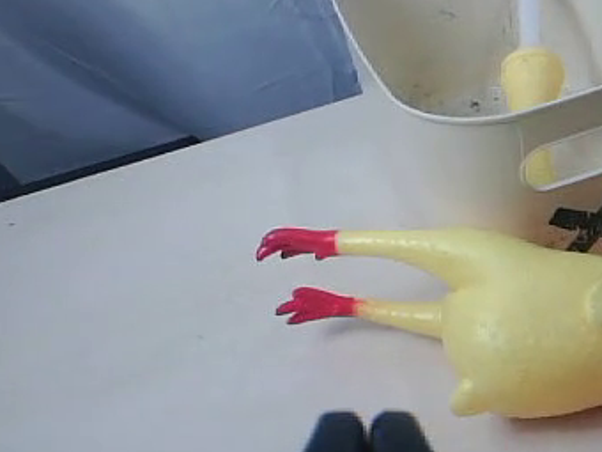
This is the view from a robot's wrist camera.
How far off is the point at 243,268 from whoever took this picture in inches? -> 22.5
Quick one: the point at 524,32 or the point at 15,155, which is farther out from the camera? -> point at 15,155
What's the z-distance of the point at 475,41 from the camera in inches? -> 24.7
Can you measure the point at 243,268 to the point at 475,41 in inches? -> 9.3
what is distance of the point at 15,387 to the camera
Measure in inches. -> 21.4
